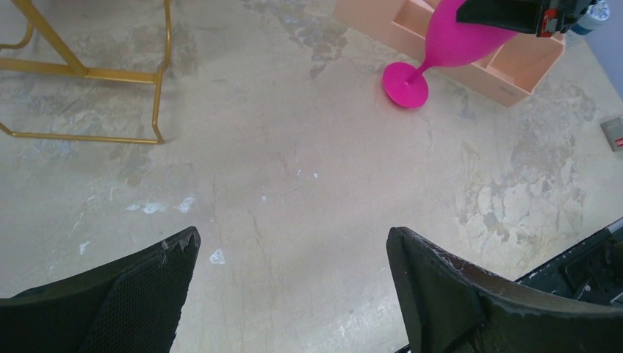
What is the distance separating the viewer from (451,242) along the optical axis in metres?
0.424

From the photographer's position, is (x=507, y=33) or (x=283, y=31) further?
(x=283, y=31)

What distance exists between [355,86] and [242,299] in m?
0.317

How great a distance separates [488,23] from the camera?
0.928 feet

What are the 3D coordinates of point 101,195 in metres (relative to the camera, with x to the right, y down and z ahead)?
(-0.231, 0.018, 0.336)

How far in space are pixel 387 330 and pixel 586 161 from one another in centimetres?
45.4

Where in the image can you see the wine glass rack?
(88,72)

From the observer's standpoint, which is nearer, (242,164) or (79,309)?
(79,309)

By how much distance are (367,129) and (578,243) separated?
37.3 cm

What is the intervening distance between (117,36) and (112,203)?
21.0 centimetres

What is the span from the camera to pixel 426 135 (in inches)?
18.11

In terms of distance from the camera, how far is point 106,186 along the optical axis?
340 mm

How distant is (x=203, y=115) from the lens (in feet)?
1.270

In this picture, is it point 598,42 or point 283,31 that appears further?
point 598,42

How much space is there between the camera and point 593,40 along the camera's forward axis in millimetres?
638

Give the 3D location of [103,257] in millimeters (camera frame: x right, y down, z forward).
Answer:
(-219, 80, 322)

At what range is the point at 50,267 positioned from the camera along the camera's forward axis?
30.9cm

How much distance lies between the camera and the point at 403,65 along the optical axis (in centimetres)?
45.7
